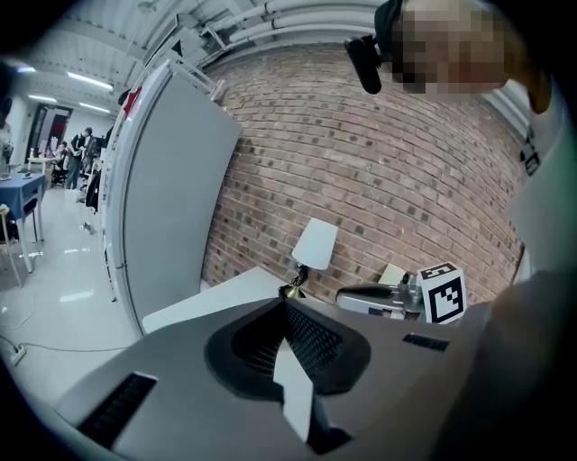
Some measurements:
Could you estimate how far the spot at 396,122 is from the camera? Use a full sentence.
From the lens, the spot at 396,122 is about 482 mm away.

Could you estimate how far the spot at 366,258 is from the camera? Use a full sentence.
From the lens, the spot at 366,258 is about 588 mm away.

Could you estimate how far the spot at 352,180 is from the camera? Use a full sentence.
From the lens, the spot at 352,180 is about 591 mm away.

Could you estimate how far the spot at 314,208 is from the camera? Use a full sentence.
From the lens, the spot at 314,208 is about 662 mm away.

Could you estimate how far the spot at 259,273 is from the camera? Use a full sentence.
From the lens, the spot at 259,273 is about 723 mm away.

